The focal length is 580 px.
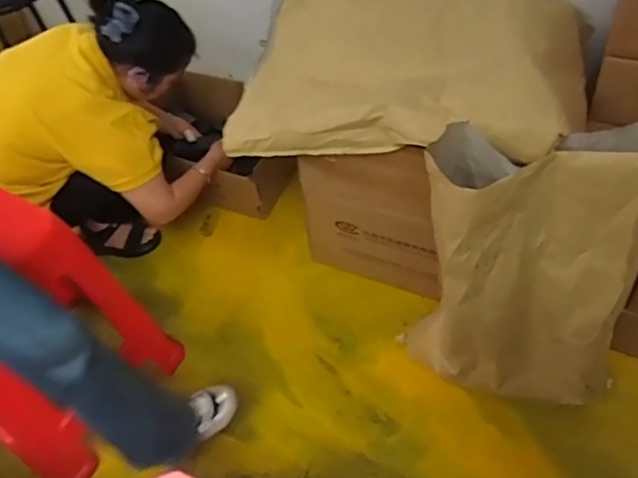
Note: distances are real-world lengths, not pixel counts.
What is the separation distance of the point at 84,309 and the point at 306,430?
0.551 meters

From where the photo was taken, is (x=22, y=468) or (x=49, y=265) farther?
(x=22, y=468)

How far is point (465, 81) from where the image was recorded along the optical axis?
41.67 inches

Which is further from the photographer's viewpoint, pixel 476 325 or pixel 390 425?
pixel 390 425

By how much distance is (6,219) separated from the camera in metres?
1.047

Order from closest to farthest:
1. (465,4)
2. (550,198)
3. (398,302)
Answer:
(550,198)
(465,4)
(398,302)

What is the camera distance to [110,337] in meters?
1.208

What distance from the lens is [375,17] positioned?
118.4 centimetres

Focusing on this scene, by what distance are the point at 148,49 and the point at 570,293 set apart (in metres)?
1.051

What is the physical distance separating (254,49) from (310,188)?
1.681 ft

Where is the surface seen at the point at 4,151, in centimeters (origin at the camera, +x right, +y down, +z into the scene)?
(-73.5, -20.5, 134.7)

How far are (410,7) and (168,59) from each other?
1.903 ft

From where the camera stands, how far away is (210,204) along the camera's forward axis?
1.738 metres

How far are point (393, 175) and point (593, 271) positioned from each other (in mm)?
418

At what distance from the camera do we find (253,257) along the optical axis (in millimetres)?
1671

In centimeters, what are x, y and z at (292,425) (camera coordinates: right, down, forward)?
(-6.0, 42.4, 133.5)

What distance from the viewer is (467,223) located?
881mm

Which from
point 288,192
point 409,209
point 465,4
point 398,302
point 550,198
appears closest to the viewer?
point 550,198

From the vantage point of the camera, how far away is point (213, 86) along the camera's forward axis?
183.9cm

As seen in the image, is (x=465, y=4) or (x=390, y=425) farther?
(x=390, y=425)

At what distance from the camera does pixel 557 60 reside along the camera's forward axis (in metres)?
1.113

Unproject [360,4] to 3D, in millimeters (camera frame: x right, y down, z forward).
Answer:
(87, -500, 1200)

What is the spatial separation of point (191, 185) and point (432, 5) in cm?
71.4
